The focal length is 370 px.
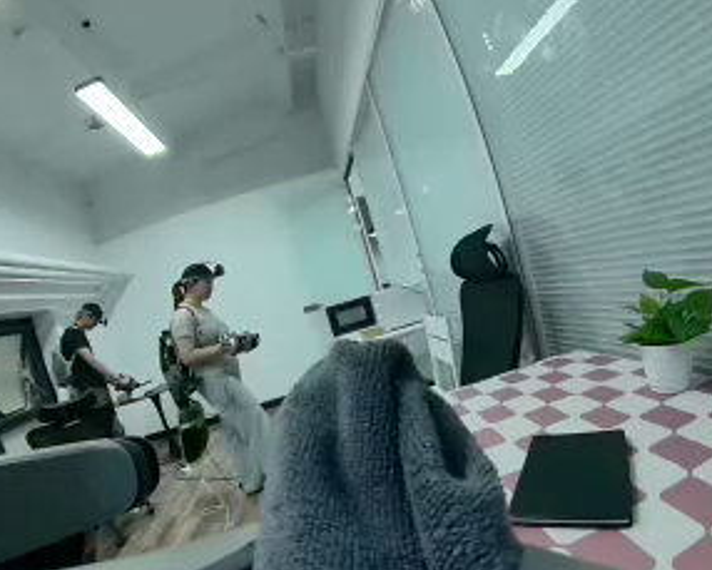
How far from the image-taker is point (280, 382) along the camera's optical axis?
4049 mm

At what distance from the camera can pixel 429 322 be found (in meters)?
1.972

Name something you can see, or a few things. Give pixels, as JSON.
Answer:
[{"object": "cloth", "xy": [379, 518]}]

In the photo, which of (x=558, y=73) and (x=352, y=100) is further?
(x=352, y=100)

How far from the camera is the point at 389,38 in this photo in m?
1.784

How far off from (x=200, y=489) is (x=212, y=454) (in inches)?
28.30

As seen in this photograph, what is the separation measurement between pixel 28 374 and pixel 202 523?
2.520m

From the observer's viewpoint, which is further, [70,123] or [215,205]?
[215,205]

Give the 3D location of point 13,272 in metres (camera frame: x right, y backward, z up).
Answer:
(-2.590, -2.267, 0.170)

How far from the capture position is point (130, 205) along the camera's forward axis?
4.042m

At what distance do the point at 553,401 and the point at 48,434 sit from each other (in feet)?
7.363

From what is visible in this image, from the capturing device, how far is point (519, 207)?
1.197m

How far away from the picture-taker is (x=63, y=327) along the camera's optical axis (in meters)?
3.214

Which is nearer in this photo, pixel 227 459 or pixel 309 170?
pixel 227 459

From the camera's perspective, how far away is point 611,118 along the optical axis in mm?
723

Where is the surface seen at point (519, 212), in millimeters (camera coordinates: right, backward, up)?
(542, -1204, 249)

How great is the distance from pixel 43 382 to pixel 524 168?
4.202 meters

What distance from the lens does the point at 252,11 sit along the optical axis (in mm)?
2616
